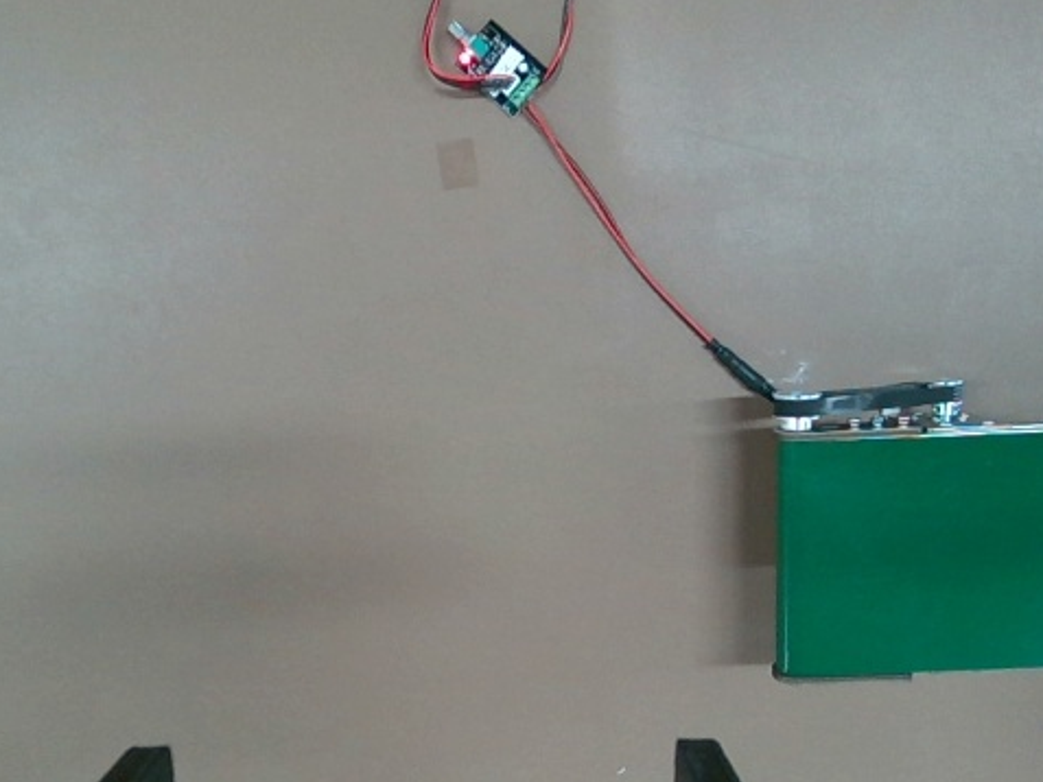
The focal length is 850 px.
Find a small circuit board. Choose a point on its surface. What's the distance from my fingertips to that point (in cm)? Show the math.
Where the fingertips would meet: pixel (430, 762), depth ≈ 16.4 cm
Small circuit board: pixel (488, 51), depth ≈ 52.2 cm
Forward = object depth - fingertip depth = 52.2 - 16.4 = 35.8 cm
Right of the fingertips ≈ 1.4 cm
Down from the fingertips ≈ -30.4 cm
Distance = √(forward² + right² + down²) = √(35.8² + 1.4² + (-30.4)²) = 47.0 cm
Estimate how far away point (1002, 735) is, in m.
0.594
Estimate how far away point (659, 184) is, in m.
0.539
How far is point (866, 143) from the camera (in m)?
0.529
